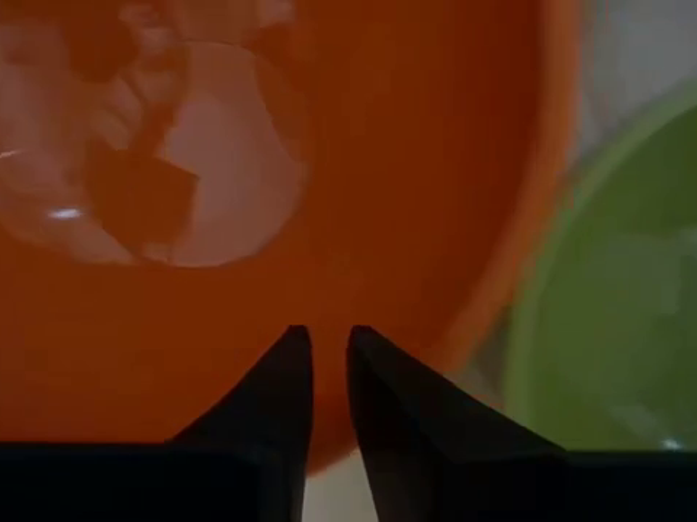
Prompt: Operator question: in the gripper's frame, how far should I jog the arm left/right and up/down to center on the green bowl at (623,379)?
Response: Right by 13 cm / down by 6 cm.

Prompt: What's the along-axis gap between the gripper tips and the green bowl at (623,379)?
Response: 7 cm.

